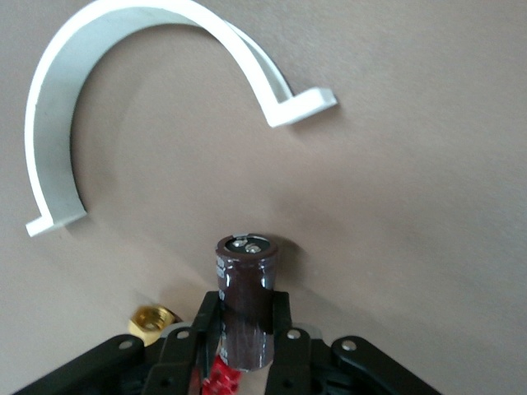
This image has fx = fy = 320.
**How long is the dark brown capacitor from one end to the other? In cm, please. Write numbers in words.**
seven centimetres

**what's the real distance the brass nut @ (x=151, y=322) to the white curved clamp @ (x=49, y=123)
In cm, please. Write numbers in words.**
thirteen centimetres

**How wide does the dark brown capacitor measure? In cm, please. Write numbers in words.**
two centimetres

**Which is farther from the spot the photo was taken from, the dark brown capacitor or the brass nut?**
the brass nut

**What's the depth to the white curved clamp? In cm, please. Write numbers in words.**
nineteen centimetres

